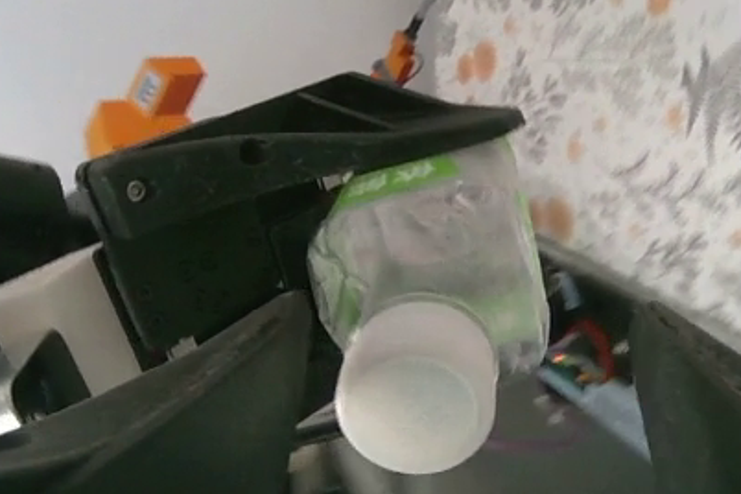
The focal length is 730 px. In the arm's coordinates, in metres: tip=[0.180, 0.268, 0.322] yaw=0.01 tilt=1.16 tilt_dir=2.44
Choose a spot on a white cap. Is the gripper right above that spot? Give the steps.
White cap: at (419, 378)
Going straight down, the gripper lands at: (468, 311)
Offset right in the picture ~ 0.007 m (measured in the arm's xy plane; from this camera angle, the point appears left of the landing spot)
Offset up in the picture ~ -0.009 m
Picture right, in the arm's axes = (cos(yaw), sin(yaw)) = (cos(0.01), sin(0.01)) = (1.000, 0.010)
Picture up, in the arm's axes = (-sin(yaw), cos(yaw)) = (-0.010, 1.000)
Move = offset right * picture right + offset up * picture up = 0.007 * (1.000, 0.010) + (-0.009) * (-0.010, 1.000) = (0.007, -0.009) m
Goal = tip + move = (0.180, 0.268) + (0.007, -0.009) = (0.187, 0.259) m
Length of the move = sqrt(0.007**2 + (-0.009)**2) = 0.011 m
Lined up (within 0.02 m)? 0.011 < 0.02, so yes
